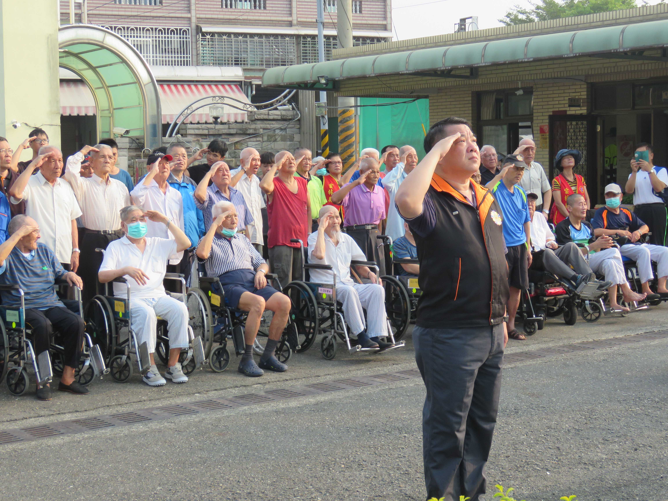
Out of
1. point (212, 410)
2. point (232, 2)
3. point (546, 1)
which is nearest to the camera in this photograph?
point (212, 410)

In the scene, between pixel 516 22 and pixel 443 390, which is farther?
pixel 516 22

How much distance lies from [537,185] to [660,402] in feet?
17.9

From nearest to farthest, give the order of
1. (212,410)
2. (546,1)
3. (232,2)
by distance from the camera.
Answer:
(212,410)
(232,2)
(546,1)

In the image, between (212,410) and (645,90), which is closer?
(212,410)

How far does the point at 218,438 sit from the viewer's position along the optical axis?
5.24m

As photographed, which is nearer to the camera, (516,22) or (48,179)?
(48,179)

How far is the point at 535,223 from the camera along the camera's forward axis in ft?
31.5

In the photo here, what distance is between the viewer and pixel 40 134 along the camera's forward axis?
845 centimetres

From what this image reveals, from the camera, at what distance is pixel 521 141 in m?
9.26

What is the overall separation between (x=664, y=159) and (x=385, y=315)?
10032mm

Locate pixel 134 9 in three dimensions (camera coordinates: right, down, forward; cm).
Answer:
(-1022, -1235, 4222)

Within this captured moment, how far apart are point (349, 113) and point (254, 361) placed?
1392 centimetres

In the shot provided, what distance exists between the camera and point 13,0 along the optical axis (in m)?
11.8

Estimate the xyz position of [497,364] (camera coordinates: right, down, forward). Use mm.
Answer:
(738, 513, 3725)

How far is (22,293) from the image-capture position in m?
6.29

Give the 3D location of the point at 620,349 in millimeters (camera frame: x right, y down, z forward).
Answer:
(2750, 948, 7934)

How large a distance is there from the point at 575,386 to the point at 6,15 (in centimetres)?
947

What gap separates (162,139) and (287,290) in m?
11.4

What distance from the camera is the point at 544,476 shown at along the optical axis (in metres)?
4.49

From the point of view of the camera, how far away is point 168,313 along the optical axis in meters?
6.81

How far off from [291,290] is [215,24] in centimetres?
3682

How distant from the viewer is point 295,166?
9086 mm
